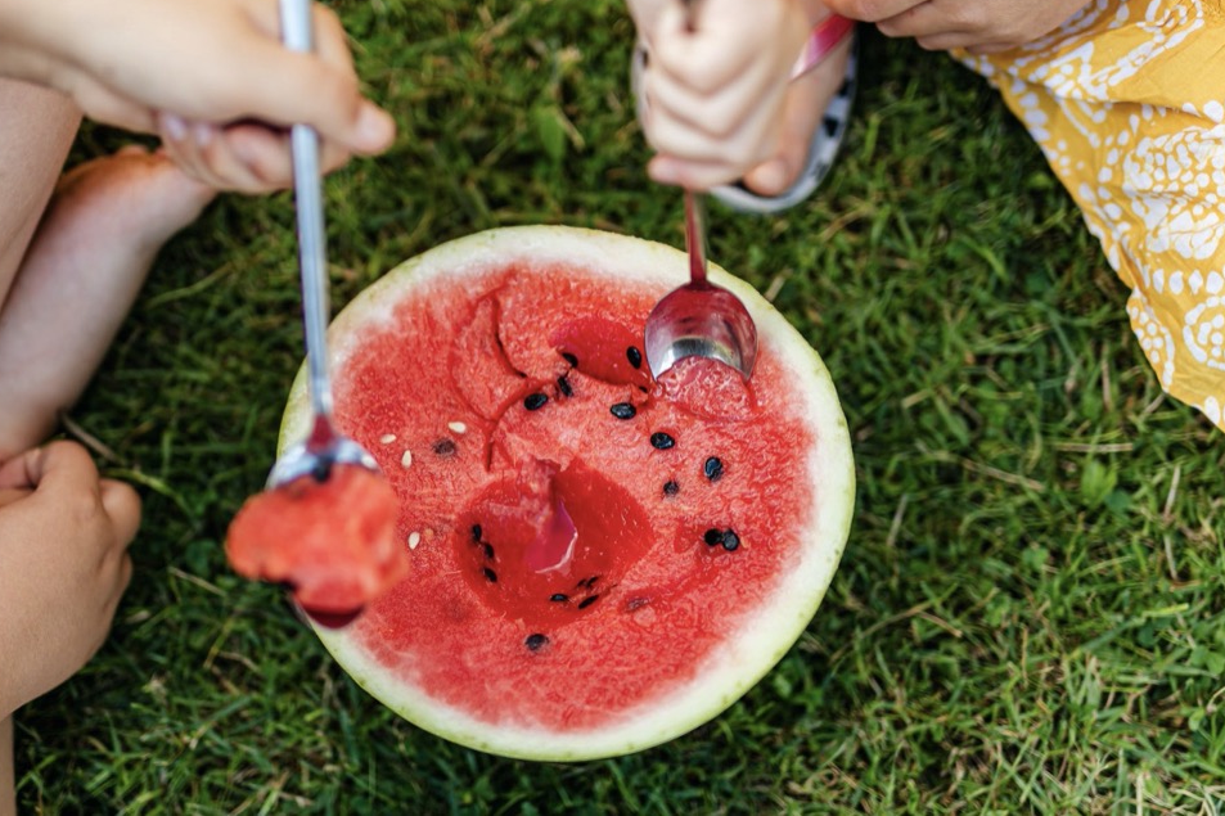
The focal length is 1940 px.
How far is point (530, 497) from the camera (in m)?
0.855
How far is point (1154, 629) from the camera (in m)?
0.956
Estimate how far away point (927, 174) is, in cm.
100.8
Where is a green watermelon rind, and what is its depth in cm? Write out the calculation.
Pixel: (764, 621)
Edges: (509, 231), (703, 722)
Span in the image = √((703 - 509)² + (722 - 231)²) = 528 px
Actual span ≈ 22.5 cm
Depth = focal length × actual span / span in the image = 1940 × 22.5 / 528 = 82.7 cm
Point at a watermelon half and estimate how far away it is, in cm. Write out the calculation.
Pixel: (577, 495)
Edges: (433, 249), (706, 717)
Span in the image = √((706 - 433)² + (717 - 249)²) = 542 px
Actual span ≈ 23.5 cm
Depth = focal length × actual span / span in the image = 1940 × 23.5 / 542 = 84.1 cm
